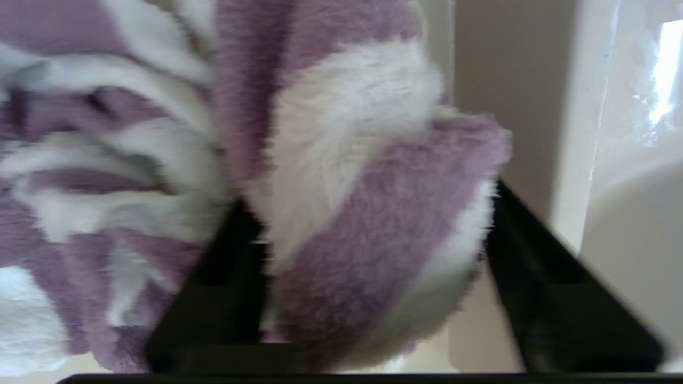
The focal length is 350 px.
Question: From this vantage point, how far off is the spot at pixel 479,353 (cm)? Tell me briefly.
Answer: 16.5 centimeters.

Question: Let me check the distance from the spot at pixel 473,357 to the spot at pixel 491,316. I need it in cm. Tell me briefly.
Answer: Looks like 3.3 centimeters.

Question: Quick one: depth of the spot at pixel 473,357 (cm)? Tell me briefly.
Answer: Looks like 17.1 centimeters.

Question: Check whether the distance from the camera to the spot at pixel 491,316 exceeds 20 centimeters. Return a boolean.
Answer: False

